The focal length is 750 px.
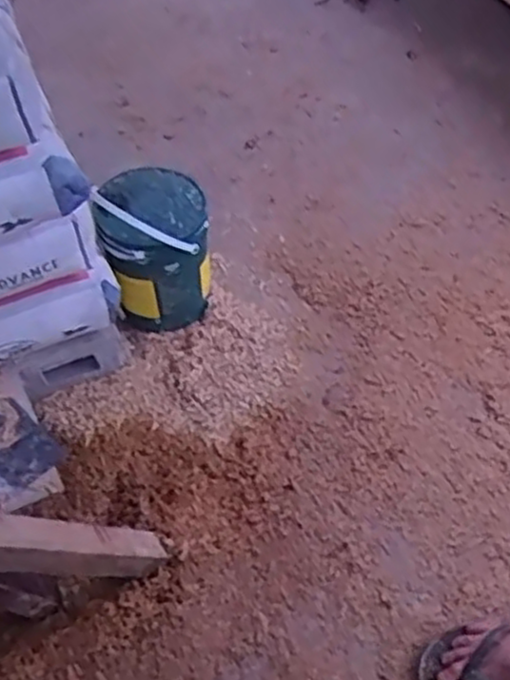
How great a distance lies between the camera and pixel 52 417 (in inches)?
46.33

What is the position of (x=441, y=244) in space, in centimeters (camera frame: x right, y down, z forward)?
(35.7, -18.2, 144.2)

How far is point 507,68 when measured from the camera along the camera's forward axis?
1.805 m

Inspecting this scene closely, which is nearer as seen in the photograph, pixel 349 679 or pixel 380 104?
pixel 349 679

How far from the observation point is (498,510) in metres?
1.097

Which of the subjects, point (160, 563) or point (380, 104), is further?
point (380, 104)

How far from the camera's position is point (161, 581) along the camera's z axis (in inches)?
39.58

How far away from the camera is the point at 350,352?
127.8cm

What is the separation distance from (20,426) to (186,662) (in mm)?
388

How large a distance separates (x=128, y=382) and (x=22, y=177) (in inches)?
17.81

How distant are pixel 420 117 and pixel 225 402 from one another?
0.878m

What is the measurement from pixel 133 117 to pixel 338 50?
0.560 m

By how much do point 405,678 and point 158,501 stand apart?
41.5cm

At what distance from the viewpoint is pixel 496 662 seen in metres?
0.915

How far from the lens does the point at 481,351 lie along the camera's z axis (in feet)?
4.207

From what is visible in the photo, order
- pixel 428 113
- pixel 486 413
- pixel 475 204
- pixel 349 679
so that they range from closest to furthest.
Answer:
pixel 349 679, pixel 486 413, pixel 475 204, pixel 428 113

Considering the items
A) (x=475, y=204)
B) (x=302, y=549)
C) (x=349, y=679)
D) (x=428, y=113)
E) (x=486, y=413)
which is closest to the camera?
(x=349, y=679)

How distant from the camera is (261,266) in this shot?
140.2 cm

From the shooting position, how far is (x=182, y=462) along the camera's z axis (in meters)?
1.130

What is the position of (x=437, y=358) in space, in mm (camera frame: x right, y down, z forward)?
(312, 31, 1277)

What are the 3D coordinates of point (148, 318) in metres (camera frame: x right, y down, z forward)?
(-0.173, -0.035, 1.254)

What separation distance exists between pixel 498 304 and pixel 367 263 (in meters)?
0.248

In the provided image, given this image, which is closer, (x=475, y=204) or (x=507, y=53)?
(x=475, y=204)
